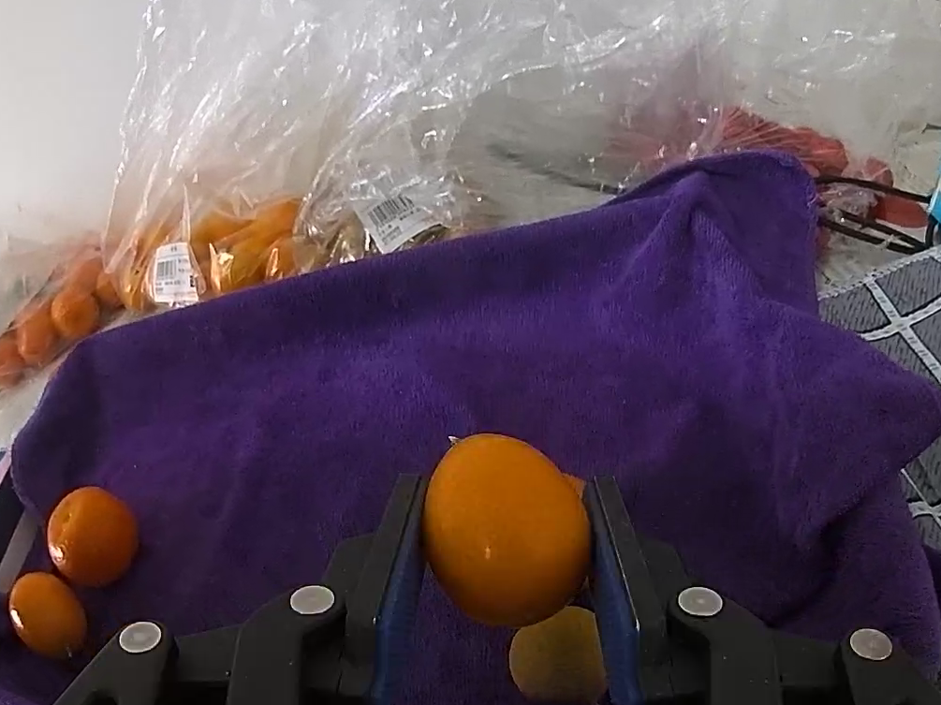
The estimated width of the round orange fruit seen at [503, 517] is 3.1 cm.
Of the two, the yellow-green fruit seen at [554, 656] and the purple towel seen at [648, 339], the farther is the purple towel.
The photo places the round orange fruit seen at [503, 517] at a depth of 9.8 cm.
